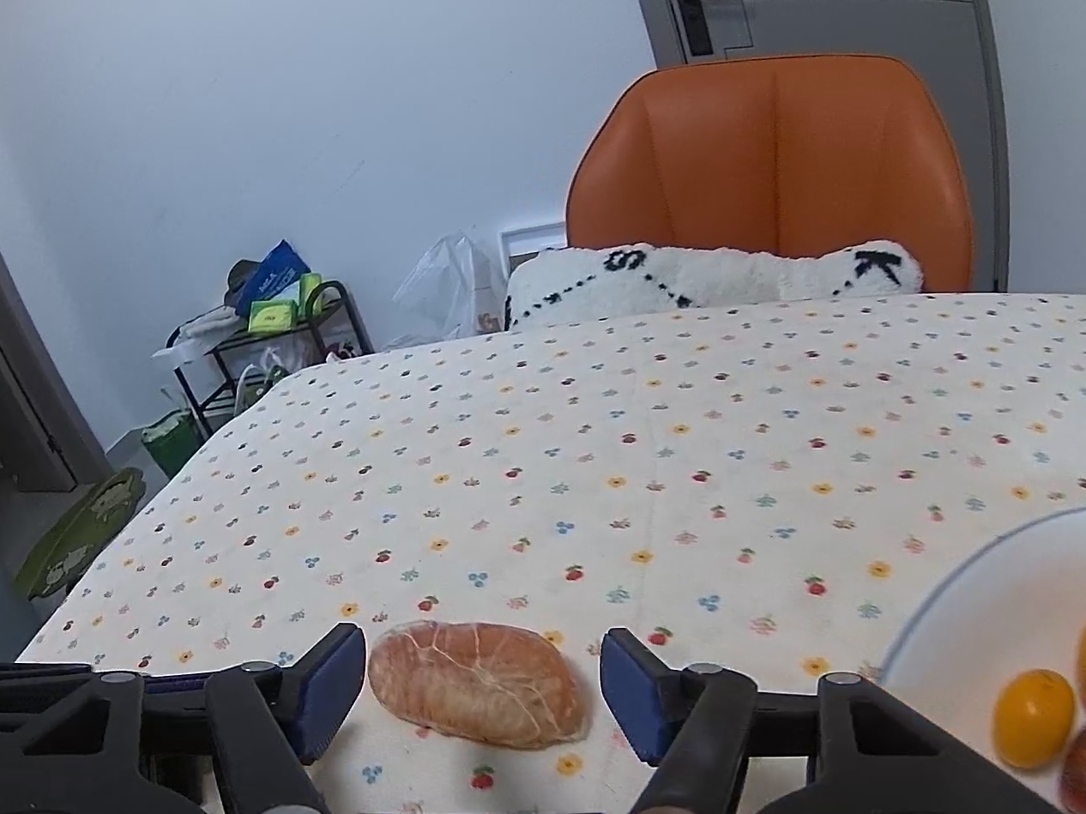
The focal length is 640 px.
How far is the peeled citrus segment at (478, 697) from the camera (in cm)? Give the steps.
Actual size ~ 3.7 cm
Endpoints: (472, 740), (491, 623)
Apparent size = sqrt((491 - 472)**2 + (740 - 623)**2) = 119 px
Depth = focal length * actual size / apparent size = 640 * 3.7 / 119 = 19.9 cm
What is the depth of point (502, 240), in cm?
160.1
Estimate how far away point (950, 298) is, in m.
0.323
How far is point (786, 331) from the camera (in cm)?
34.3
